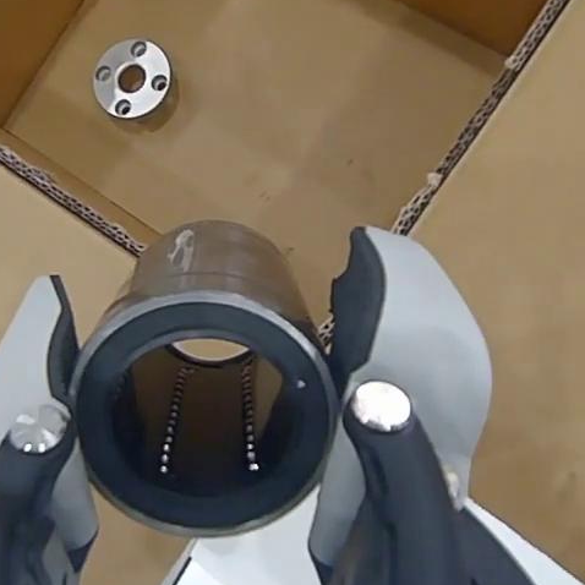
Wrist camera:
(1) What gripper opening do I need for the round metal flange at 130,82?
Solution: 5.6 cm
